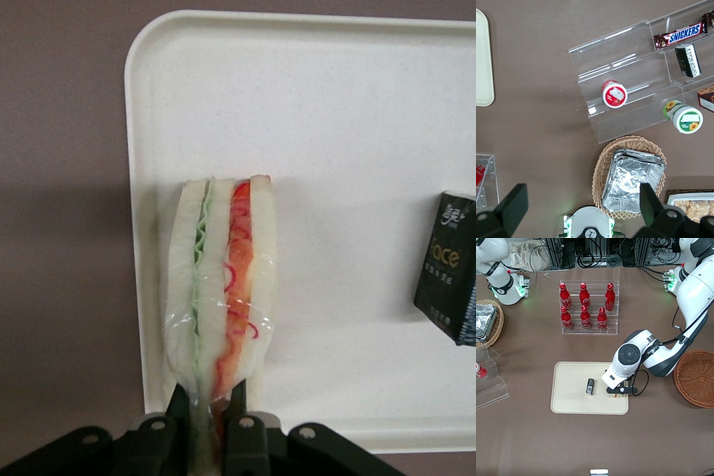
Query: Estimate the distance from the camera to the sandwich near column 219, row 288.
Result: Roughly 15.1 cm from the viewpoint.
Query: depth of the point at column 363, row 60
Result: I'd say 21.1 cm.
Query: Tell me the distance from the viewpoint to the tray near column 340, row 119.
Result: 21.8 cm from the camera.
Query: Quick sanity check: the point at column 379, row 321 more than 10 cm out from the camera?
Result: yes
